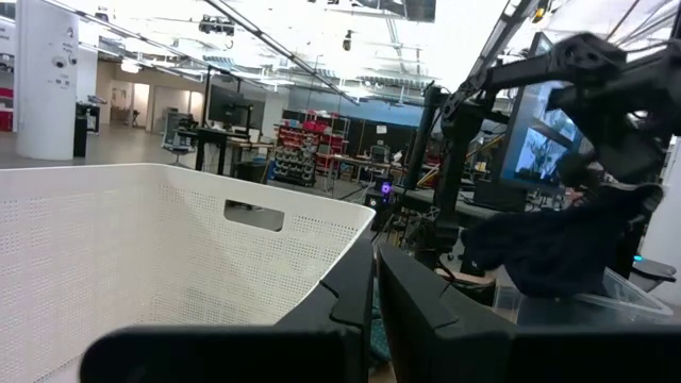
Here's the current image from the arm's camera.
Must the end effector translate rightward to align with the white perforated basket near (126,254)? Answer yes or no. no
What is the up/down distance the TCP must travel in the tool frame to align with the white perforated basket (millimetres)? 144 down
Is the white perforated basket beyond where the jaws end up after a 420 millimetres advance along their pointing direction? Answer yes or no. no
